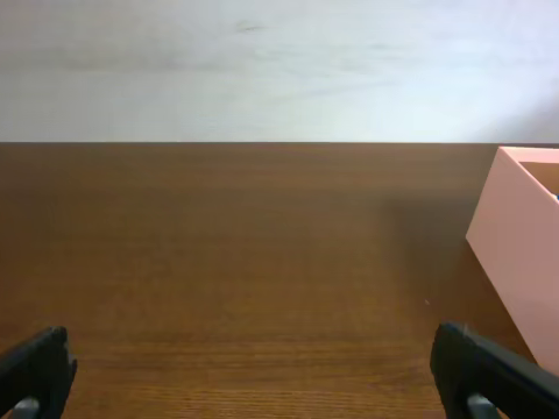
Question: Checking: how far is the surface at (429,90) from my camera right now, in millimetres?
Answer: 577 millimetres.

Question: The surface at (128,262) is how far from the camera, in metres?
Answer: 0.358 metres.

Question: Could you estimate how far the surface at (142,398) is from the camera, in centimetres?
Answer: 24.3 centimetres.

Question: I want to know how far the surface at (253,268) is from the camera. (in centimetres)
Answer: 35.7 centimetres.

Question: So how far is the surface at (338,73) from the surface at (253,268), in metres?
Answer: 0.345 metres.

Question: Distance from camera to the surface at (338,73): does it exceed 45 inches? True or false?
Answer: False.

